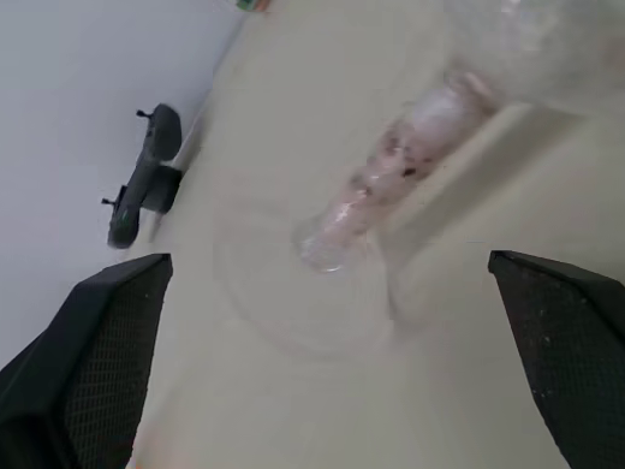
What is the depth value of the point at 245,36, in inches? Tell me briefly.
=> Close to 20.3 inches.
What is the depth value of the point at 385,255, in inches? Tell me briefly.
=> Close to 7.1 inches.
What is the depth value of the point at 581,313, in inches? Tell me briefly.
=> Close to 2.9 inches.
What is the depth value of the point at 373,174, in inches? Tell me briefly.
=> Close to 5.3 inches.
